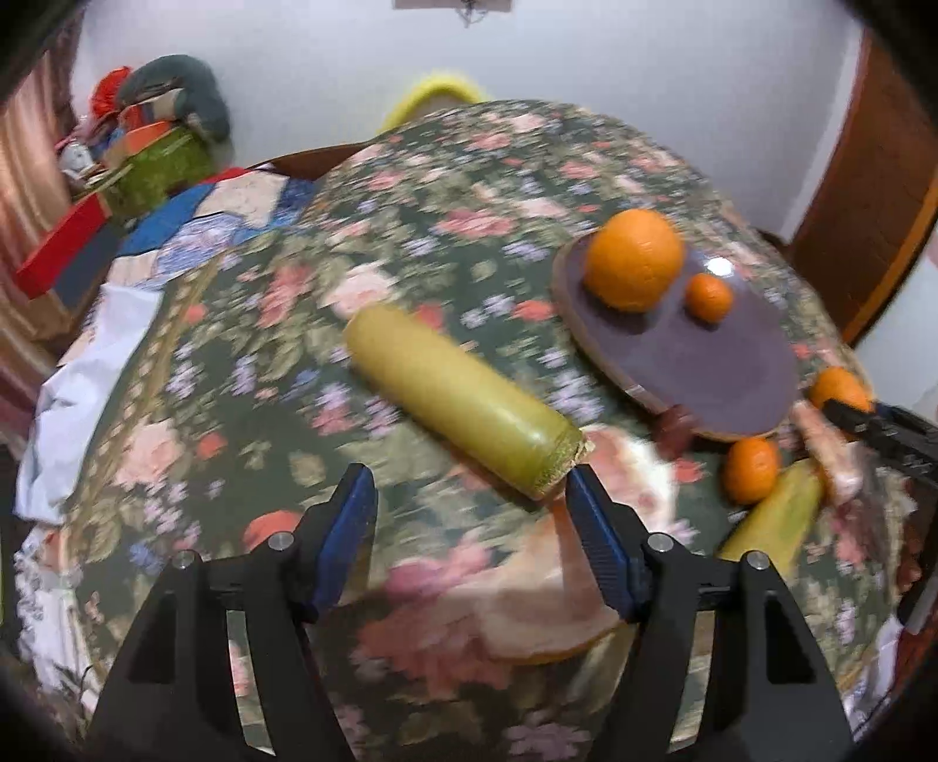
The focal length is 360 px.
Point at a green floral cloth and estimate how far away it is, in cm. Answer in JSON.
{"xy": [239, 411], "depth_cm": 17.7}
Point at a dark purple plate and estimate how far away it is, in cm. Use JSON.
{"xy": [734, 371], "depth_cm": 19.7}
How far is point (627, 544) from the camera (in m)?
0.070
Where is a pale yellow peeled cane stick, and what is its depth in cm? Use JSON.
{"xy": [503, 427], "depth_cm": 12.2}
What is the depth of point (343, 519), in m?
0.082
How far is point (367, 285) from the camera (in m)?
0.204
